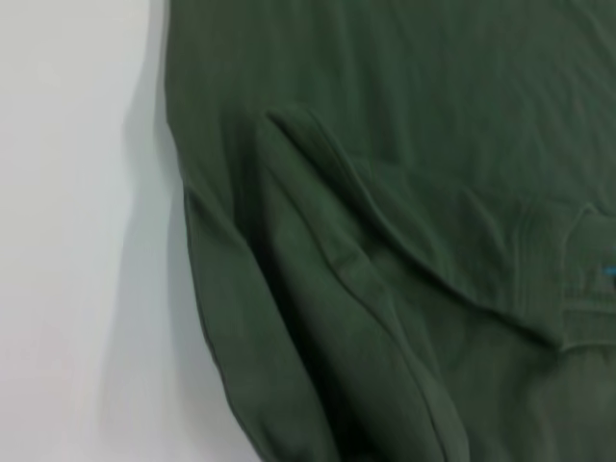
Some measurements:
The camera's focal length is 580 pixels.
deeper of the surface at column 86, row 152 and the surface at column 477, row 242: the surface at column 477, row 242
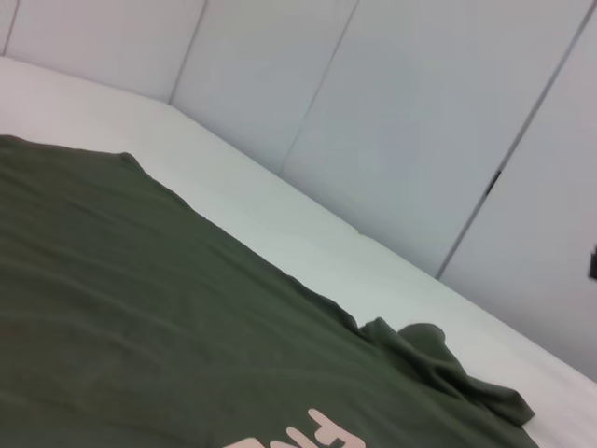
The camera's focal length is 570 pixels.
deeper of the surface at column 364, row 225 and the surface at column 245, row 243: the surface at column 364, row 225
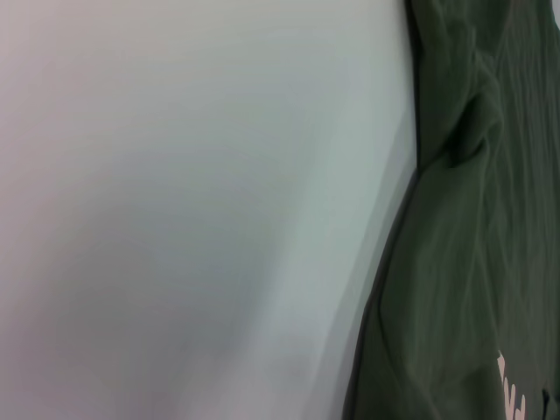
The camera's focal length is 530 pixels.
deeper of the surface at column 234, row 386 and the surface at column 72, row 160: the surface at column 234, row 386
